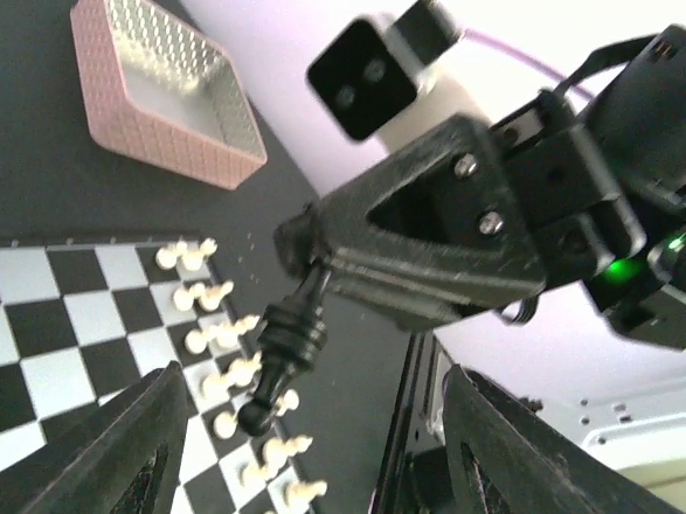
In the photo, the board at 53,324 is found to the left of the gripper.
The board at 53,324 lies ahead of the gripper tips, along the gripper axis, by 5.2 in.
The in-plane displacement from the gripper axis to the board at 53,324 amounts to 5.8 in left and 3.2 in down.
